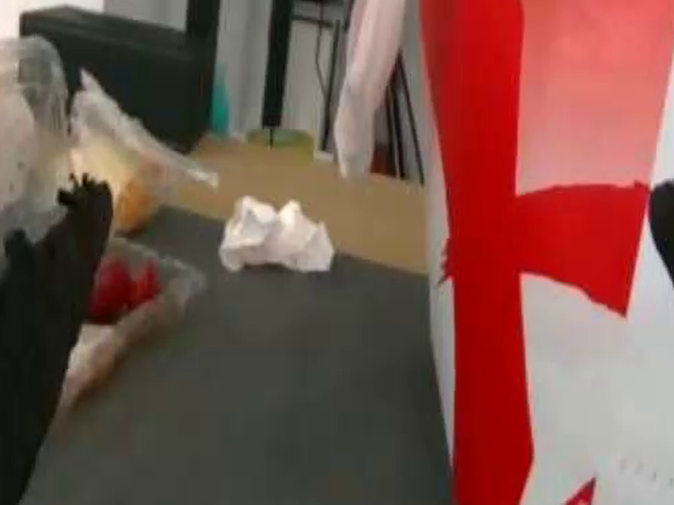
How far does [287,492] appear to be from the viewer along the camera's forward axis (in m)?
0.346

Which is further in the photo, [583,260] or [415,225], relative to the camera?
[415,225]

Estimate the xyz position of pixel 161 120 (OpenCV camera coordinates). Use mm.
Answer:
(-202, -114, 758)

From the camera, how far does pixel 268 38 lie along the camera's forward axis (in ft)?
4.987

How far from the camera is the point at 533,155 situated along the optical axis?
231 mm

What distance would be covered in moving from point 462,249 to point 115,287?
24.2 centimetres

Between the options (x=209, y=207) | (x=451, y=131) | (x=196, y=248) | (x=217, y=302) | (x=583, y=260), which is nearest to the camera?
(x=583, y=260)

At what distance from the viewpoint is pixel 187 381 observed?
1.329 ft

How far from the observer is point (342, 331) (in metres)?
0.489

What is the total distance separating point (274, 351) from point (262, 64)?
113.2cm

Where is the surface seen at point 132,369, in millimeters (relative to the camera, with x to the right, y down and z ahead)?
(-124, 53, 405)

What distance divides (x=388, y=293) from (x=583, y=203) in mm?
341

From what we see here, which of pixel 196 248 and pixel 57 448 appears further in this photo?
pixel 196 248

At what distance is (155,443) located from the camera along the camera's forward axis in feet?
1.175

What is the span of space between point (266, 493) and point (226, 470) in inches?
0.93

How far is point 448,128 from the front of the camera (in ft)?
0.918

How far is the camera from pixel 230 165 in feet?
2.501

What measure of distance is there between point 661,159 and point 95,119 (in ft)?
1.504

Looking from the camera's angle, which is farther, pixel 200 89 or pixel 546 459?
pixel 200 89

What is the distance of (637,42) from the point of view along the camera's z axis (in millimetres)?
205

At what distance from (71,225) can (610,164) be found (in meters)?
0.169

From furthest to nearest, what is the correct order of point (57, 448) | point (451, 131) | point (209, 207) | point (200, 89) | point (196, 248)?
1. point (200, 89)
2. point (209, 207)
3. point (196, 248)
4. point (57, 448)
5. point (451, 131)

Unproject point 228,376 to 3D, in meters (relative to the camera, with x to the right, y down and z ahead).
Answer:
(-0.068, 0.058, 0.418)
